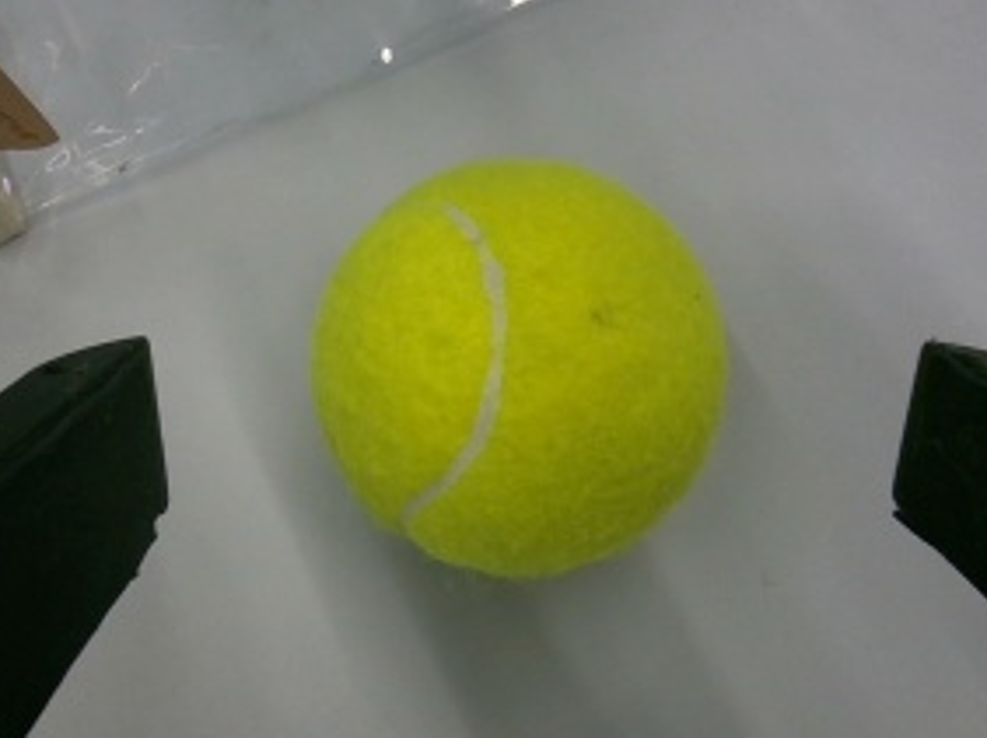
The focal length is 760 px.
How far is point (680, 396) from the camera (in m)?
0.099
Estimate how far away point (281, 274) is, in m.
0.167
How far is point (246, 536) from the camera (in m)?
0.149
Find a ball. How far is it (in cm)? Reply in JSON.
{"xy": [519, 365], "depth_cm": 9.3}
